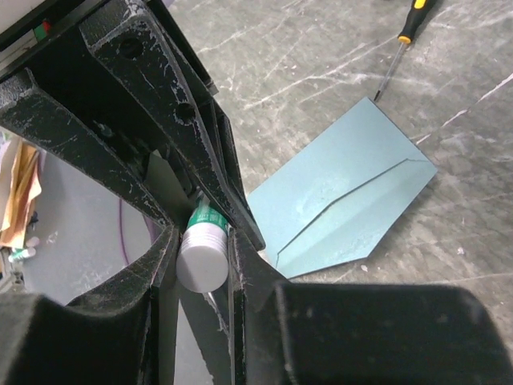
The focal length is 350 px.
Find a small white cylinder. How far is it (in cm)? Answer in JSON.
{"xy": [202, 269], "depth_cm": 12.5}
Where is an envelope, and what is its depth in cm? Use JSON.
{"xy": [327, 204], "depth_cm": 42.7}
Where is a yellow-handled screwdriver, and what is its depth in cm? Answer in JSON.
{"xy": [412, 26], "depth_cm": 39.9}
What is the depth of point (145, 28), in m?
0.109
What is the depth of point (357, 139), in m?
0.423
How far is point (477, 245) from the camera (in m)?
0.341
